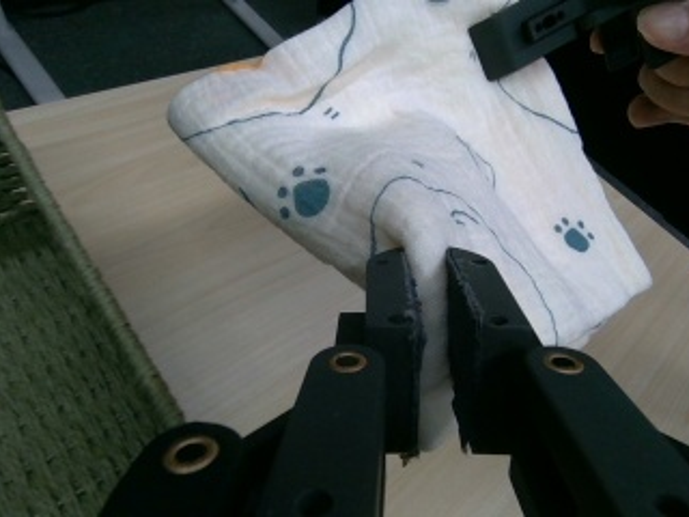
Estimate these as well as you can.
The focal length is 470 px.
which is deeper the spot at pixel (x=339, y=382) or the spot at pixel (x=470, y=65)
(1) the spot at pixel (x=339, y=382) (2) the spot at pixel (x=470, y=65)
(2) the spot at pixel (x=470, y=65)
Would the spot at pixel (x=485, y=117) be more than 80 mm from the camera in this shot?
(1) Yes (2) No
(1) Yes
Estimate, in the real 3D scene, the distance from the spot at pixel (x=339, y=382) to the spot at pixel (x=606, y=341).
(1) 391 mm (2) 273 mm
(1) 391 mm
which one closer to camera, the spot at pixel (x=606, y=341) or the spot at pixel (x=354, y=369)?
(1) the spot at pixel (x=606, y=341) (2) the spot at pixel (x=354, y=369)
(2) the spot at pixel (x=354, y=369)
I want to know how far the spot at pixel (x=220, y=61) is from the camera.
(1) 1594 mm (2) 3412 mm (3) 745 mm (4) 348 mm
(1) 1594 mm
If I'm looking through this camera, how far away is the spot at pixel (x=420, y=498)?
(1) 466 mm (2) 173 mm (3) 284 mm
(3) 284 mm
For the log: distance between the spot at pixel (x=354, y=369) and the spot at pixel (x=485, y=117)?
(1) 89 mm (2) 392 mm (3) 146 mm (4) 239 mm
(3) 146 mm
